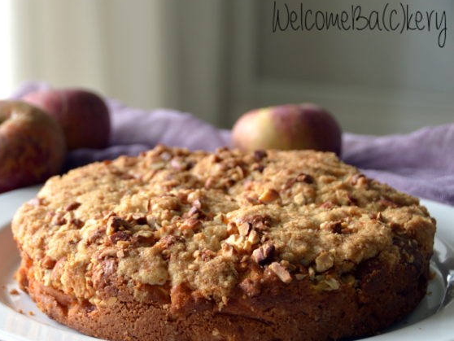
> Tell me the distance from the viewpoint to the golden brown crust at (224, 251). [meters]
0.50 m, roughly.
